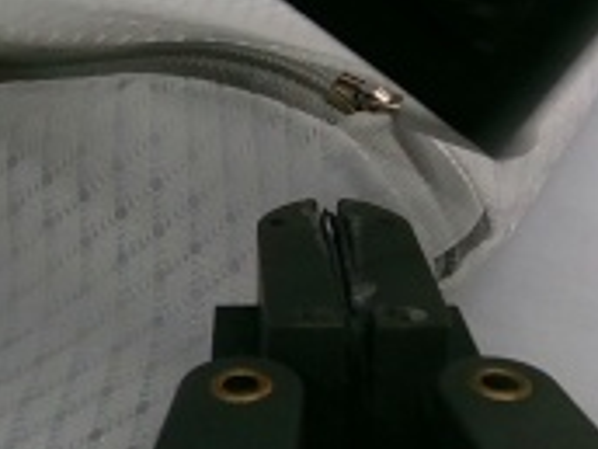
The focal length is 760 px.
Looking at this photo, what's the depth of the surface at <526, 415> in centimetres? Roughly is fine. Don't use digits.

Seven centimetres

Check which of the surface at <544, 196> and the surface at <547, 332> is farther from the camera.

The surface at <544, 196>

Please tell me whether the surface at <418, 325> or the surface at <551, 123> is farther from the camera.

The surface at <551, 123>

